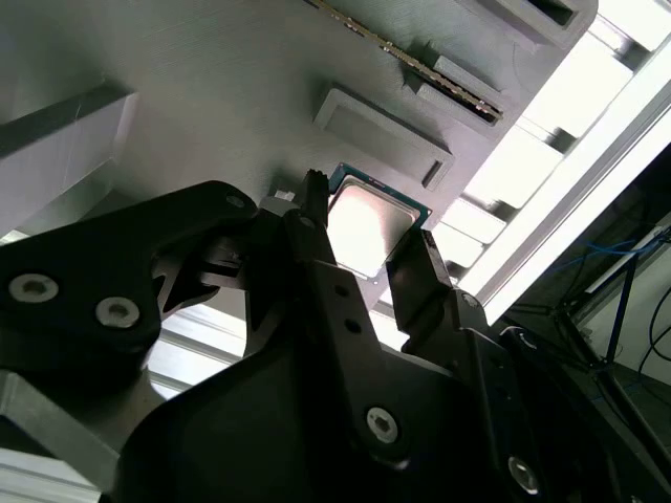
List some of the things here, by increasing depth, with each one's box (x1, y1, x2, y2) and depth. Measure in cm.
1. gray metal block: [0, 86, 128, 235]; 12.3 cm
2. gray metal block: [0, 0, 566, 228]; 16.6 cm

